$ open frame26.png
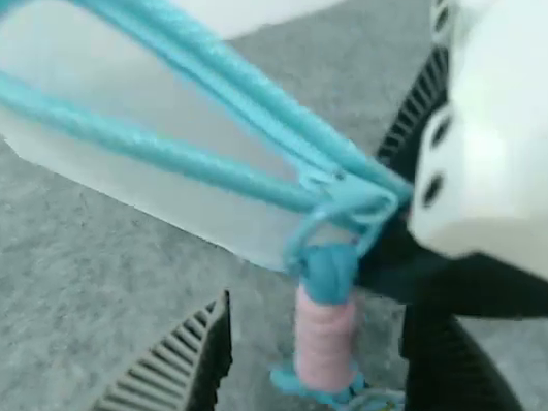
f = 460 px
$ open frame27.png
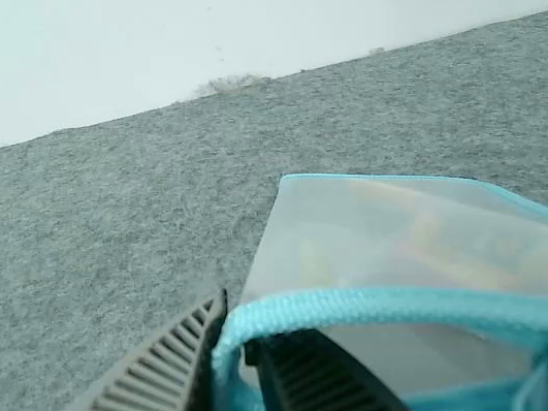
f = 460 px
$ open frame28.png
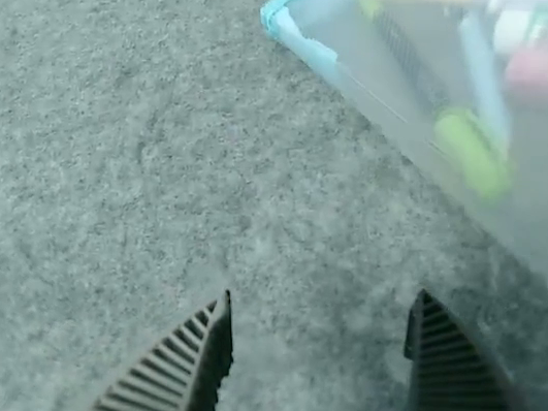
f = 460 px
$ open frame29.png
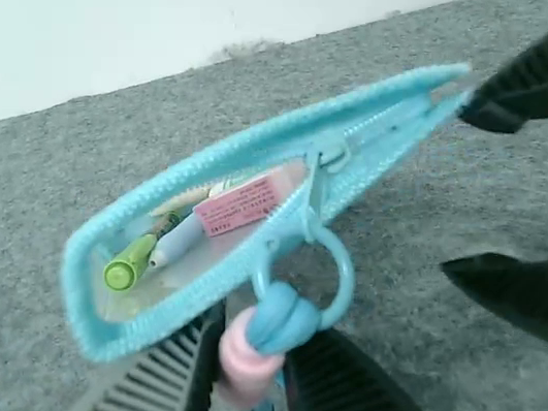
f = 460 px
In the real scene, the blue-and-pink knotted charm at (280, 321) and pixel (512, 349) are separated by 156 mm, point to point.
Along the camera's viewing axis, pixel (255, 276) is 106 mm out.
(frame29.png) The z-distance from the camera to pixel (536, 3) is 389 mm.
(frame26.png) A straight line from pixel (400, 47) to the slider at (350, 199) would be 321 mm long.
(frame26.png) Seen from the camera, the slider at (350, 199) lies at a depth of 106 mm.
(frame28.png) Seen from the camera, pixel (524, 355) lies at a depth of 149 mm.
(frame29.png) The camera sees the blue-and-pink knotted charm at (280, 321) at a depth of 100 mm.
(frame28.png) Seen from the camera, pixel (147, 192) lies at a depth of 221 mm.
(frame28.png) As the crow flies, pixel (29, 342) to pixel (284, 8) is 199 mm.
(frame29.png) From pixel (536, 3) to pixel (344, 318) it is 329 mm.
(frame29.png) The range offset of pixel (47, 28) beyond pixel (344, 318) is 134 mm.
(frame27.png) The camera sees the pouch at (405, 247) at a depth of 237 mm.
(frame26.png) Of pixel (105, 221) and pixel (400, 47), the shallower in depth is pixel (105, 221).
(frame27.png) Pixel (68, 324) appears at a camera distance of 245 mm.
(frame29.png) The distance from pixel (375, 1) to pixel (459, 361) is 330 mm.
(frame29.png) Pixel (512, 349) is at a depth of 207 mm.
